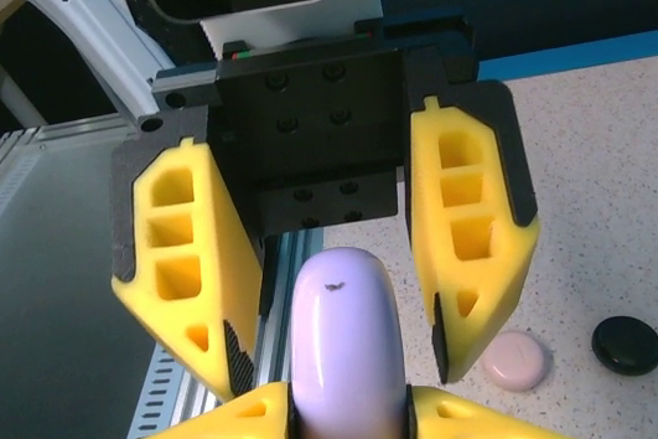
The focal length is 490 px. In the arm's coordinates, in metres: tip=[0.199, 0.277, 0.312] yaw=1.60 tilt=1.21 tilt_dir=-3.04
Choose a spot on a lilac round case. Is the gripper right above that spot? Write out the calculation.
Lilac round case: at (348, 363)
Where the gripper would land: (353, 412)
Error right in the picture ≈ 0.003 m
Error up in the picture ≈ 0.001 m
Picture right, in the arm's axes = (cos(yaw), sin(yaw)) = (cos(1.60), sin(1.60)) = (-0.029, 1.000)
Picture up, in the arm's axes = (-sin(yaw), cos(yaw)) = (-1.000, -0.029)
Move = error right × picture right + error up × picture up = 0.003 × (-0.029, 1.000) + 0.001 × (-1.000, -0.029) = (-0.001, 0.003) m
New position = tip + move = (0.199, 0.277) + (-0.001, 0.003) = (0.198, 0.280) m
Length of the move = √((-0.001)² + 0.003²) = 0.003 m
Lined up (within 0.02 m)? 0.003 < 0.02, so yes
